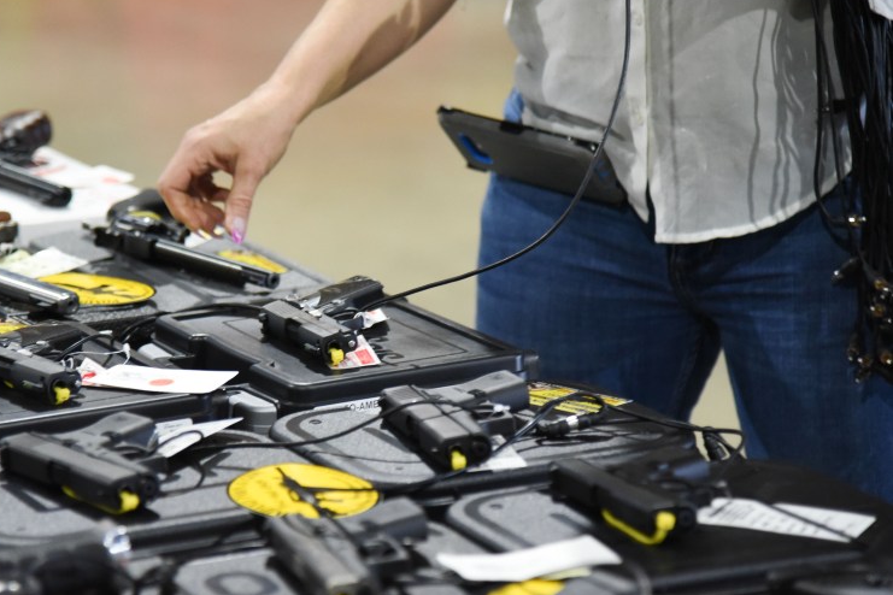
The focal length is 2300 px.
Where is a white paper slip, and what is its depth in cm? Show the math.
Location: (532, 561)
Edges: (438, 561), (614, 552)
Size in pixels = sqrt((614 - 438)^2 + (561 - 552)^2) = 176 px
Physical size: about 12.8 cm
Distance = focal length * physical size / size in pixels = 2300 * 12.8 / 176 = 167.3 cm
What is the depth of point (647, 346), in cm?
228.6
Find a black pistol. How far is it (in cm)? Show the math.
Location: (168, 242)
Edges: (107, 213), (276, 286)
Size in pixels = sqrt((276 - 107)^2 + (286 - 213)^2) = 184 px
Physical size: about 20.0 cm
Distance = focal length * physical size / size in pixels = 2300 * 20.0 / 184 = 250.0 cm
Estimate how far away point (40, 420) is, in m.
1.918
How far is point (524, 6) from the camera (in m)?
2.272
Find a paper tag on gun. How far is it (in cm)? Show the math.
Location: (154, 378)
Edges: (80, 373), (231, 378)
Size in pixels = sqrt((231 - 80)^2 + (378 - 373)^2) = 151 px
Physical size: about 13.3 cm
Distance = focal length * physical size / size in pixels = 2300 * 13.3 / 151 = 202.6 cm
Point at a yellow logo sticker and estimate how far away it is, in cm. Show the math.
Location: (301, 492)
Edges: (227, 488), (380, 495)
Size in pixels = sqrt((380 - 227)^2 + (495 - 488)^2) = 153 px
Physical size: about 11.9 cm
Distance = focal length * physical size / size in pixels = 2300 * 11.9 / 153 = 178.9 cm
